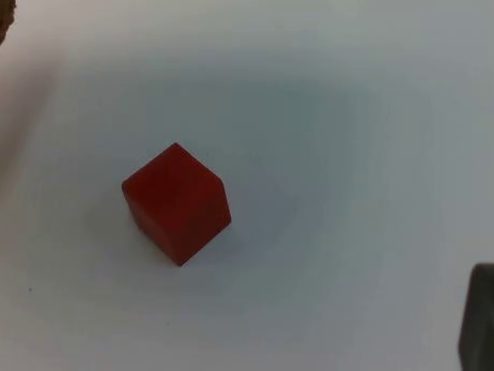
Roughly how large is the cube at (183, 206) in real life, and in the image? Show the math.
Physical size ≈ 6.8 cm
Edges: (146, 164), (211, 239)
Size in the image = √((211 - 146)² + (239 - 164)²) = 99 px
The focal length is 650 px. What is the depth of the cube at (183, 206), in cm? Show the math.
Depth = focal length × physical size / size in the image = 650 × 6.8 / 99 = 44.6 cm
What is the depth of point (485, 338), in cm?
10.8
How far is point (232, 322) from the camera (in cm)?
41.1
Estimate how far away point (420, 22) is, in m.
0.575
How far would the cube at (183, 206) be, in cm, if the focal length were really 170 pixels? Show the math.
Depth = focal length × physical size / size in the image = 170 × 6.8 / 99 = 11.7 cm
